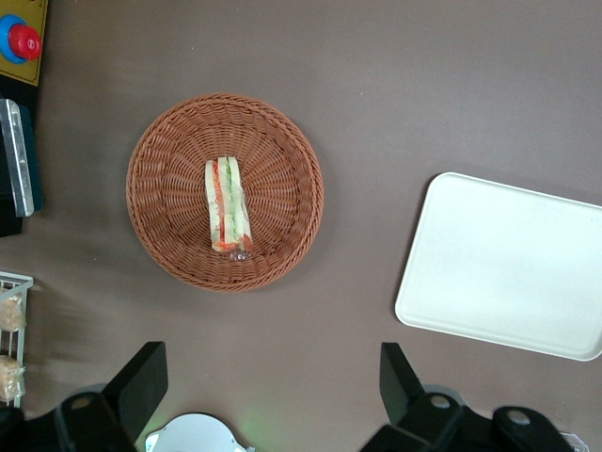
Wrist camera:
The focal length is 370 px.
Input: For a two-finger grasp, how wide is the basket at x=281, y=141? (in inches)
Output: Close to 11.5 inches.
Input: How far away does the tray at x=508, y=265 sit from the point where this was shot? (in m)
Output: It's about 0.610 metres away.
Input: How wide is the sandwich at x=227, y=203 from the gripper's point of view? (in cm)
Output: About 5.2 centimetres.
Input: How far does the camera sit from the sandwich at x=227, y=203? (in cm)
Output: Close to 50.5 centimetres.
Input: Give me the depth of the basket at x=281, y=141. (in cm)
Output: Somewhere near 55.5 centimetres.
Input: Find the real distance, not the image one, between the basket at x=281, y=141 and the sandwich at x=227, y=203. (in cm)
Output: Just about 13.2 centimetres.
